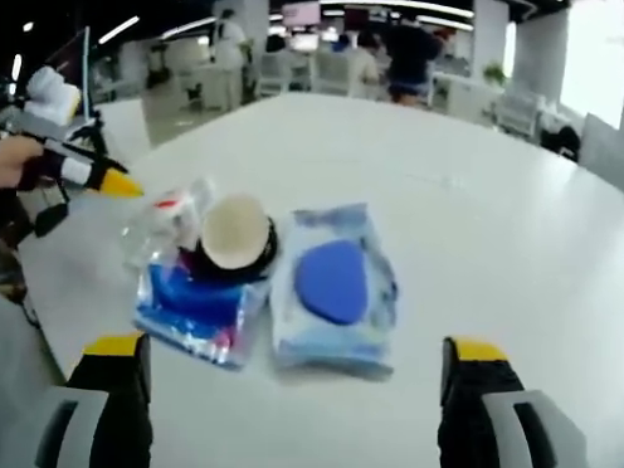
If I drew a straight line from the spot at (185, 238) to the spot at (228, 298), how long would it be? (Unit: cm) Roughly 16.3 cm.
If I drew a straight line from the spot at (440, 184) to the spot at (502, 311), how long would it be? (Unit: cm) Roughly 28.0 cm.
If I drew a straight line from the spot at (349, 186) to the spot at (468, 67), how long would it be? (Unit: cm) Roughly 550.7 cm.
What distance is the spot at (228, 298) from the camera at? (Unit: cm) About 22.4 cm from the camera.
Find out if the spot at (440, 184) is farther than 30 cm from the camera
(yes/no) yes
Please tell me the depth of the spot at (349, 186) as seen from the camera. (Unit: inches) The depth is 17.4 in.
